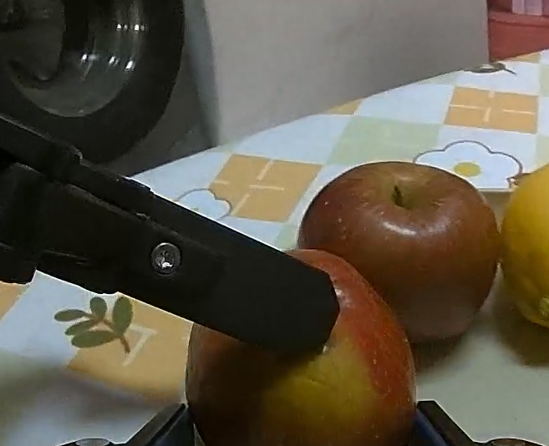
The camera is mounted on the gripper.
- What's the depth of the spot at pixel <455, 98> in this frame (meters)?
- 0.376 m.
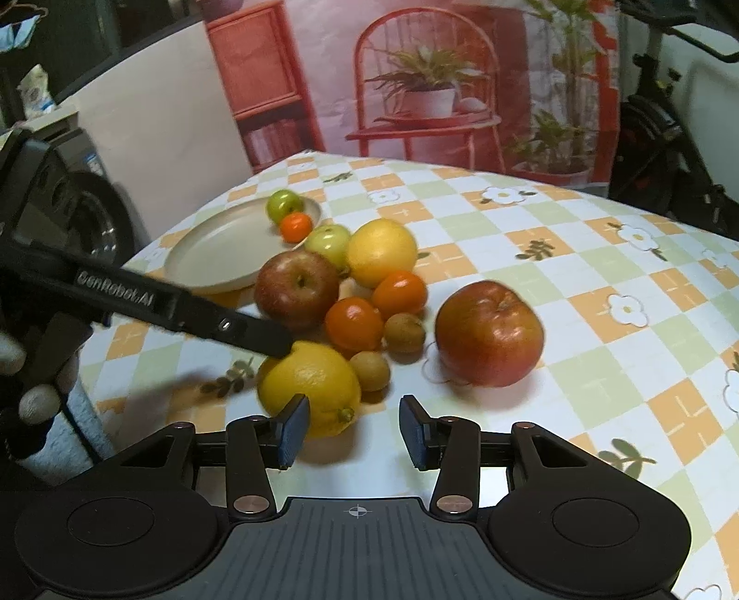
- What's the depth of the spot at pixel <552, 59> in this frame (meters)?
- 0.670 m.
